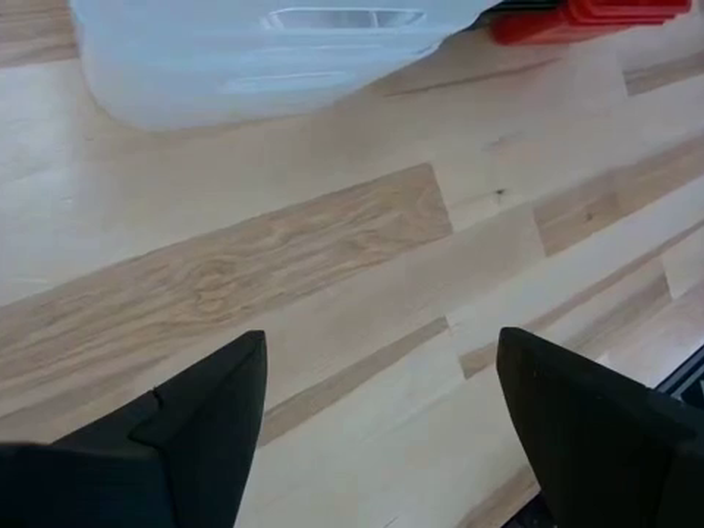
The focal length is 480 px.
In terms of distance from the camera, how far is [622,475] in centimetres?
6.7

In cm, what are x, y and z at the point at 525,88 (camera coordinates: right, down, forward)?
(12.3, -12.5, 34.1)

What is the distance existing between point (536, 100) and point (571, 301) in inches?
5.83

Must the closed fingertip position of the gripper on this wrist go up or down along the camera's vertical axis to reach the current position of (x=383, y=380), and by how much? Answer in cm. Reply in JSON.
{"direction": "down", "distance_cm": 4.6}

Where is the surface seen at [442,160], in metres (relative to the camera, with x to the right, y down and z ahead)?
(0.056, -0.064, 0.298)

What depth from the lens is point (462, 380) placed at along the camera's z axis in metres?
0.30

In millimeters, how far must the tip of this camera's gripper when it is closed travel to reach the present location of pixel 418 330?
176

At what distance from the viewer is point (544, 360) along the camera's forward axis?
0.288ft

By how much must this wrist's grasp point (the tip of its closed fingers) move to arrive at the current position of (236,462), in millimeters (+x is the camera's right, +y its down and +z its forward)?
(-28, 16, -25)

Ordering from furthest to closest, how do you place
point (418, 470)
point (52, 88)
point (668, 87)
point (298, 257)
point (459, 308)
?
1. point (668, 87)
2. point (459, 308)
3. point (418, 470)
4. point (298, 257)
5. point (52, 88)

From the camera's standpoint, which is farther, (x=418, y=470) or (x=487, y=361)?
(x=487, y=361)

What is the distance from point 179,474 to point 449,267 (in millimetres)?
250

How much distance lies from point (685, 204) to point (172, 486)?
50.5 cm

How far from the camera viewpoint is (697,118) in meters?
0.46

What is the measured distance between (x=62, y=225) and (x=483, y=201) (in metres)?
0.24

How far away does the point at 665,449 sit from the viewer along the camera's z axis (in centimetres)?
5.9

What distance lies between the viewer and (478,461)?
298 mm

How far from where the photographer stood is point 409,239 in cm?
28.2

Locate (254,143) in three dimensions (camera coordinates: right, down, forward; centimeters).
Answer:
(-4.9, -6.1, 23.8)

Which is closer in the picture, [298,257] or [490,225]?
[298,257]

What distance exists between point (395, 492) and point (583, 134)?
294 mm

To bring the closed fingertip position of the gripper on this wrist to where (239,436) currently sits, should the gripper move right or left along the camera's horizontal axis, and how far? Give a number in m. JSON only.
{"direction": "left", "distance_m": 0.027}

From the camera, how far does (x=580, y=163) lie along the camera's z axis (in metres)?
0.37

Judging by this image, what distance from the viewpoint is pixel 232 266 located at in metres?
0.23

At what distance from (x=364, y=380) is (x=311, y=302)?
0.05m

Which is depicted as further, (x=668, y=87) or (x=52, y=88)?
(x=668, y=87)

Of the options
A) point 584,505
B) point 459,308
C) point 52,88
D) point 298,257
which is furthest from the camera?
point 459,308
